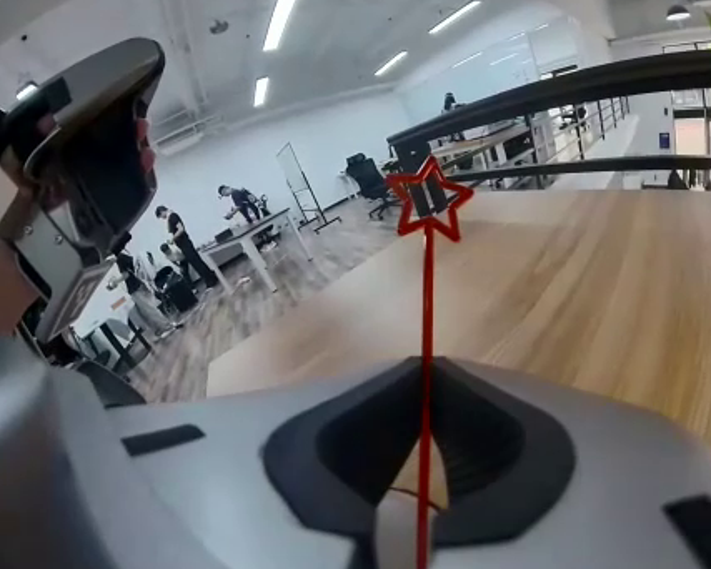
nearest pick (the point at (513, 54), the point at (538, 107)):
The point at (538, 107)
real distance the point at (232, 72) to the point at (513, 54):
19.1 feet
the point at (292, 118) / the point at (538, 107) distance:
22.4 feet
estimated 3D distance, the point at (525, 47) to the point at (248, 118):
21.3 feet
